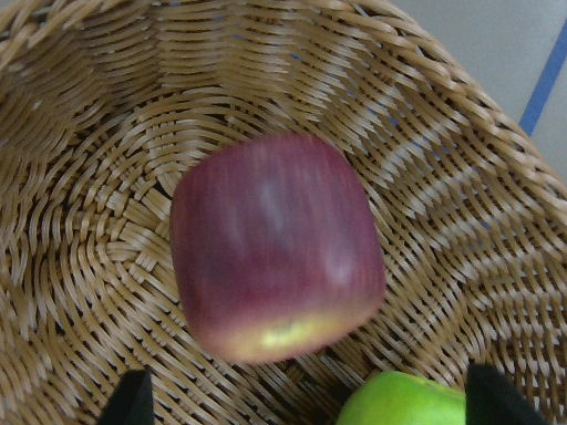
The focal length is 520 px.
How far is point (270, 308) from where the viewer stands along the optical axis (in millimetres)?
177

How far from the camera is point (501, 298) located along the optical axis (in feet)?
0.861

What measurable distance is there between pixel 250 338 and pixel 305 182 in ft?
0.190

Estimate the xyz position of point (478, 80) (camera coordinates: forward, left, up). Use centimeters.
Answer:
(27.2, -10.3, 7.0)

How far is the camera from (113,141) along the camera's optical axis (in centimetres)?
21.7

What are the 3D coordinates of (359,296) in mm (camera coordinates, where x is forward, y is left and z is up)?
(189, -27, -30)

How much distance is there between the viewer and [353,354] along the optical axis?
0.839 feet

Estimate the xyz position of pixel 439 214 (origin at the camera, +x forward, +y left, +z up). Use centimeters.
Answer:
(24.9, -7.4, -0.1)

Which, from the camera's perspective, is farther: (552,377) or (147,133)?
(552,377)

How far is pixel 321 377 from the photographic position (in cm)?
25.3

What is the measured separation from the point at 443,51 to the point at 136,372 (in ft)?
0.517

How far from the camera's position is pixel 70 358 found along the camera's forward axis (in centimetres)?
22.2

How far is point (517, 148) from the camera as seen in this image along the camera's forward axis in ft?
0.693

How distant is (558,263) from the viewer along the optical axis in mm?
233

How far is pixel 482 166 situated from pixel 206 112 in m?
0.121

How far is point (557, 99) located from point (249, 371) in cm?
21.9

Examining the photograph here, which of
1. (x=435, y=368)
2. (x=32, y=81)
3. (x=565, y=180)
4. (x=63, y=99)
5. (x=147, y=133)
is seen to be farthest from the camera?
(x=565, y=180)

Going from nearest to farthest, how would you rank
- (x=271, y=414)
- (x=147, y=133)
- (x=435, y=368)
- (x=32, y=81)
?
(x=32, y=81) → (x=147, y=133) → (x=271, y=414) → (x=435, y=368)

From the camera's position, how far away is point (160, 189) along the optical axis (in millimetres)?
229

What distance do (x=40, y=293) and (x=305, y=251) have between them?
119mm

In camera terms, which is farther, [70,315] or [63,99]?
[70,315]

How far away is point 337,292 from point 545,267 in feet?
0.379

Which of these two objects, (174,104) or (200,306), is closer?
(200,306)
